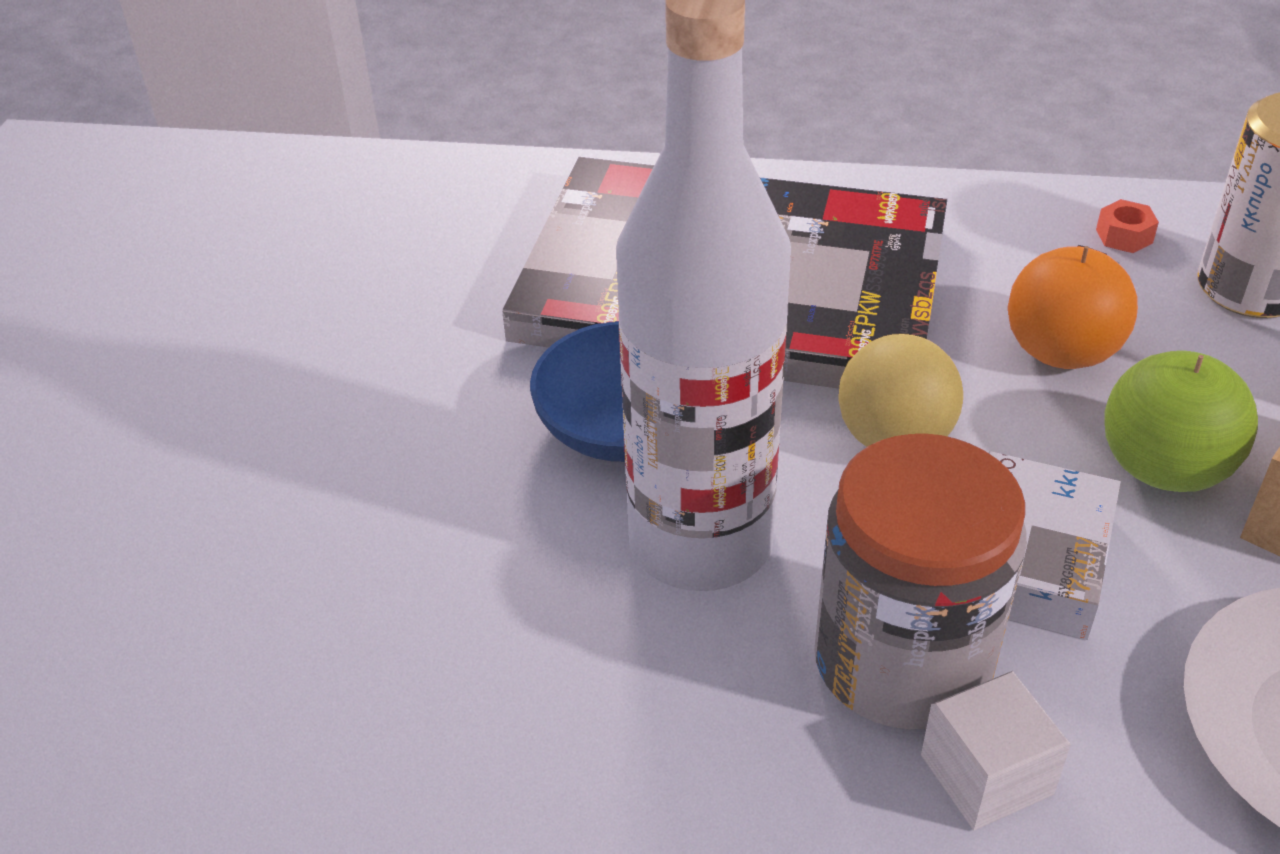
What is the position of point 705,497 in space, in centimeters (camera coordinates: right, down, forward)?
(3.1, 3.3, 65.9)

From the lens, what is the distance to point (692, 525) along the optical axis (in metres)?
0.673

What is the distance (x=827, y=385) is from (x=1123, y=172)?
2040 millimetres

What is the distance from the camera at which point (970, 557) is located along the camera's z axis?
0.566m

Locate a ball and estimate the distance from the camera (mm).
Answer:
(900, 390), 726 mm

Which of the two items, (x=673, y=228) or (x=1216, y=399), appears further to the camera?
(x=1216, y=399)

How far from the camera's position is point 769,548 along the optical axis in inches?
28.29

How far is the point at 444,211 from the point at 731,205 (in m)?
0.427

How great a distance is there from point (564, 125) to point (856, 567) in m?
2.325

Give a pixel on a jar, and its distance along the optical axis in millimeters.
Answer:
[917, 575], 570 millimeters

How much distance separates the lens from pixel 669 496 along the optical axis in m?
0.664

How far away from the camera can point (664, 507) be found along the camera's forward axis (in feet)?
2.203

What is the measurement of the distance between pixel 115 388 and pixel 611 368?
29.5cm

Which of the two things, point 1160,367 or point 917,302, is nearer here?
point 1160,367

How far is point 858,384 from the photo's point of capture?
73.9 centimetres

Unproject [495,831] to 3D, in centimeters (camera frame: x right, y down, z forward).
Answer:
(-6.3, 17.7, 61.2)

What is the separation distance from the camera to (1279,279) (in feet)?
2.707

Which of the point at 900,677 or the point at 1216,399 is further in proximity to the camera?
the point at 1216,399

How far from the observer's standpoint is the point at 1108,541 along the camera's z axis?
0.688 meters
